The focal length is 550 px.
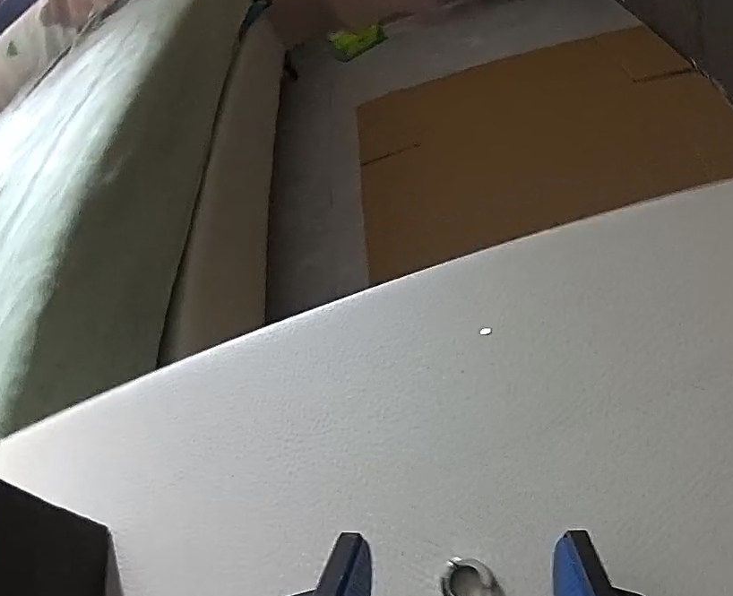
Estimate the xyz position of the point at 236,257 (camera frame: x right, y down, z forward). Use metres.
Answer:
(-0.172, -0.057, 0.715)

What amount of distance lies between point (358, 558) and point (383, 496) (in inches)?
1.95

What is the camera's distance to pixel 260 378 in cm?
19.7

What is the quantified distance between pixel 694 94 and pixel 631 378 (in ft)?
3.053

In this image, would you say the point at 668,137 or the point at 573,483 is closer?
the point at 573,483

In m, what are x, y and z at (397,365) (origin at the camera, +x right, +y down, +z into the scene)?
(0.010, 0.021, 0.174)

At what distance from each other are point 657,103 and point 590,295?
873mm

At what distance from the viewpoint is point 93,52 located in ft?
3.152

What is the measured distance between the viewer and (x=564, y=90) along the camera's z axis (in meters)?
0.946

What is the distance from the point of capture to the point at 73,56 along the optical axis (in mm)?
1110

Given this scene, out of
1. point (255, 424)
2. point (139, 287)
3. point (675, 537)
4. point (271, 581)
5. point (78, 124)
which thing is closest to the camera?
point (675, 537)

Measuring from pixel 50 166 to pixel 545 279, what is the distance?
23.61 inches

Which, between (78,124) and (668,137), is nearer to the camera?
(78,124)

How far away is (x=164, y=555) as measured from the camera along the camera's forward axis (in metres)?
0.171

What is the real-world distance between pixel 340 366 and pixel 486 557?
0.082 meters

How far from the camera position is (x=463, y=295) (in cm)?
17.9

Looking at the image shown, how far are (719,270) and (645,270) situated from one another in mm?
23

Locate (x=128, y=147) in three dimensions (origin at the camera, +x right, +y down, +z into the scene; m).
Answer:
(-0.262, -0.173, 0.553)

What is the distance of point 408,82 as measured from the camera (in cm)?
118.1

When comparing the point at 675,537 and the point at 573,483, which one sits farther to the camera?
the point at 573,483

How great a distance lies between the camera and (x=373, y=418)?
0.166 metres

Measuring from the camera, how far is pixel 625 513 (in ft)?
0.382

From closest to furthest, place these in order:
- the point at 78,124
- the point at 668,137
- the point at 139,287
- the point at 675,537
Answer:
1. the point at 675,537
2. the point at 139,287
3. the point at 78,124
4. the point at 668,137
